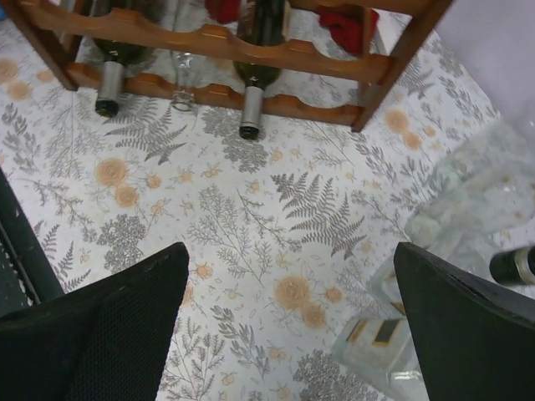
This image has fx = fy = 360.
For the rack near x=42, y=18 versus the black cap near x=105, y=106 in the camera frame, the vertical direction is up.
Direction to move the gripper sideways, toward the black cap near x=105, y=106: left.
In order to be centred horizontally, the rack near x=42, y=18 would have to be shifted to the right.
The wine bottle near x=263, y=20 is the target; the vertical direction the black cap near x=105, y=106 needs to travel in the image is up.
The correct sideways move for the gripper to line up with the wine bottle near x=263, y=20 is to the left.
